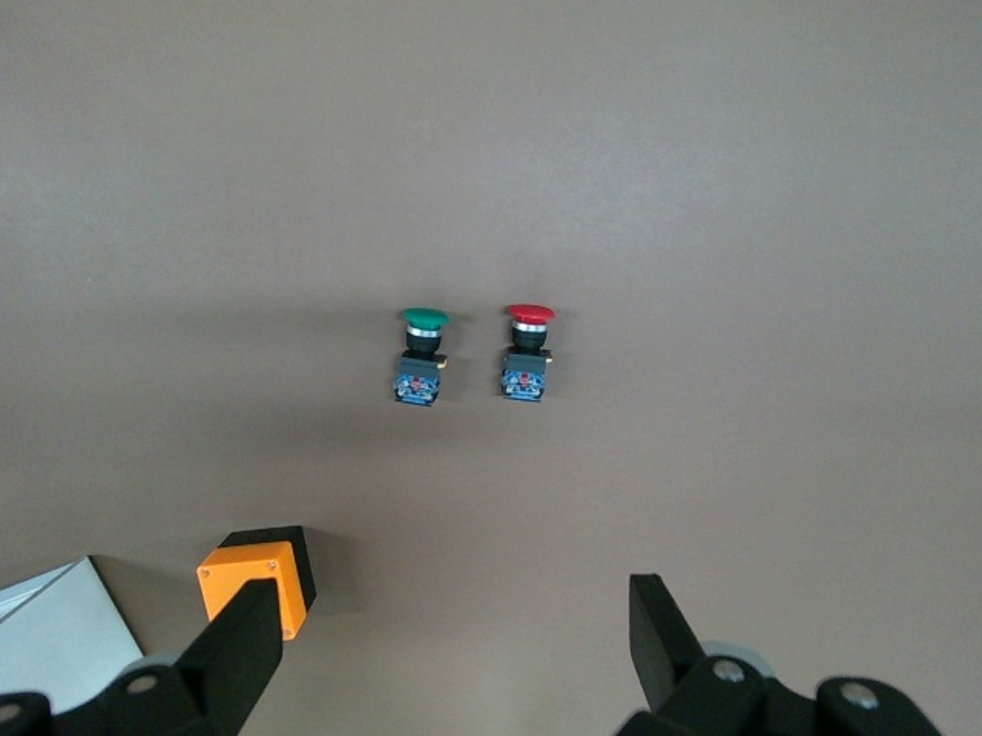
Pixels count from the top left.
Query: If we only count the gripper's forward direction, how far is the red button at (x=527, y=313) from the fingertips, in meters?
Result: 0.332 m
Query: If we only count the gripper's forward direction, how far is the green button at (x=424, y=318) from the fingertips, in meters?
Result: 0.336 m
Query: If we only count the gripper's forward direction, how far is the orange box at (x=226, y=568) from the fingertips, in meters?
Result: 0.323 m
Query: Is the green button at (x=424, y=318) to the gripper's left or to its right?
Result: left
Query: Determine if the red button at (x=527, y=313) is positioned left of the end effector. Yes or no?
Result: no
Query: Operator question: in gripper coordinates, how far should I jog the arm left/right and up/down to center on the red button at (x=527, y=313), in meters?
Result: 0.041 m to the right, 0.068 m up
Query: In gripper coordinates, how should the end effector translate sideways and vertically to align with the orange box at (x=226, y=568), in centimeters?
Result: 21.3 cm to the left, 14.6 cm down
